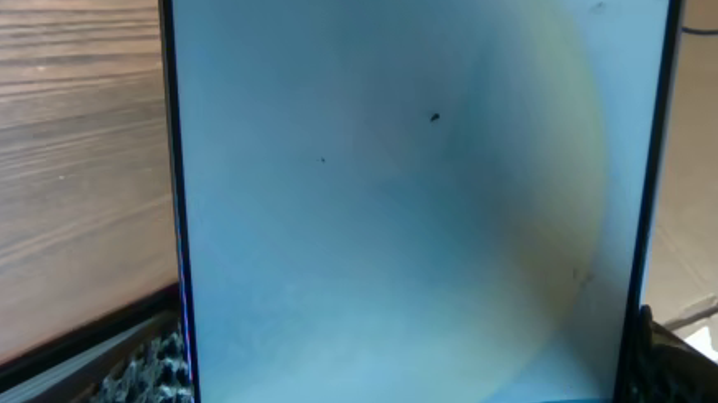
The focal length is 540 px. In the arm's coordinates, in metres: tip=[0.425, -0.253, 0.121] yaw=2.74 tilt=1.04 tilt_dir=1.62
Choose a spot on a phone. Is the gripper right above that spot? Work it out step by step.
Phone: at (420, 2)
Spot straight below the gripper: (410, 342)
Gap right in the image ≈ 0.029 m
Gap up in the image ≈ 0.033 m
Image right, in the arm's axes = (cos(yaw), sin(yaw)) = (cos(2.74), sin(2.74)) = (-0.920, 0.391)
Image up, in the arm's axes = (-sin(yaw), cos(yaw)) = (-0.391, -0.920)
Move = gap right × image right + gap up × image up = 0.029 × (-0.920, 0.391) + 0.033 × (-0.391, -0.920) = (-0.040, -0.019) m
New position = tip + move = (0.425, -0.253) + (-0.040, -0.019) = (0.385, -0.272) m
Distance to move = √((-0.040)² + (-0.019)²) = 0.044 m
Lined up (within 0.02 m)? 0.044 ≥ 0.02, so no
